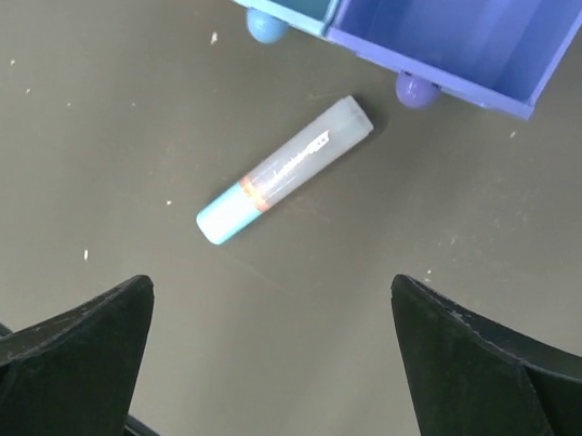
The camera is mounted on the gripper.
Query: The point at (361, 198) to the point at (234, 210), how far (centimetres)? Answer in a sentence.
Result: The segment joining the point at (361, 198) and the point at (234, 210) has a length of 7.4 centimetres.
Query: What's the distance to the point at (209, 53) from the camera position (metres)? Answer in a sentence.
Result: The z-distance from the camera to the point at (209, 53) is 0.246 metres.
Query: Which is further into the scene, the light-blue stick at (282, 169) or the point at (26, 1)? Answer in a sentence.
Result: Between the point at (26, 1) and the light-blue stick at (282, 169), the one that lies farther from the camera is the point at (26, 1).
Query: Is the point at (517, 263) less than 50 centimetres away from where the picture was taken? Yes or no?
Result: yes
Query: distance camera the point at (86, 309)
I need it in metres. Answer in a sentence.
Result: The distance from the camera to the point at (86, 309) is 0.105 metres.
